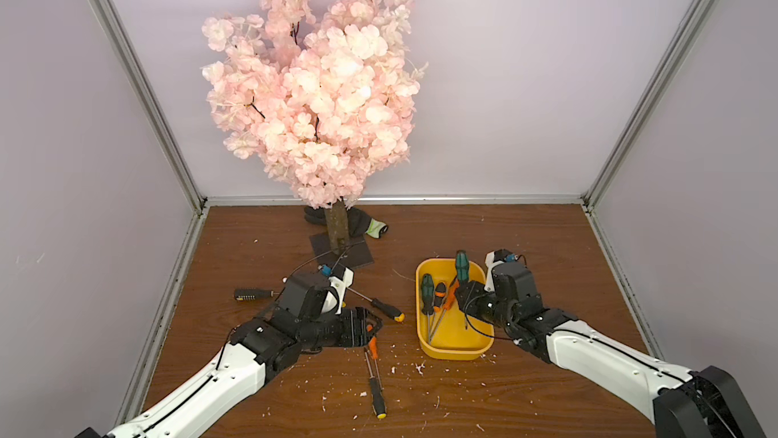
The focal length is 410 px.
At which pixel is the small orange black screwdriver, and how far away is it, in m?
(439, 294), 1.002 m
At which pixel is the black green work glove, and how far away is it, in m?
(360, 224), 1.153 m
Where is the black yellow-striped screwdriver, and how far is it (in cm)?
(380, 409), 83.2 cm
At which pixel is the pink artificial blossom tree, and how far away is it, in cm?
(324, 102), 62.6 cm
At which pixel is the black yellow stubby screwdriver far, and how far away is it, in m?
(241, 296), 1.004 m
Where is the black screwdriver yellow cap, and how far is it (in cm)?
(400, 316), 96.6 cm
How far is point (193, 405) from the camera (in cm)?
47.7
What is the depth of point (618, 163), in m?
1.115
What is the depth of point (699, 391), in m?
0.471
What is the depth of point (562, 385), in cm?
88.2
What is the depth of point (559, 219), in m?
1.202
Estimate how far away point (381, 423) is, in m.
0.831
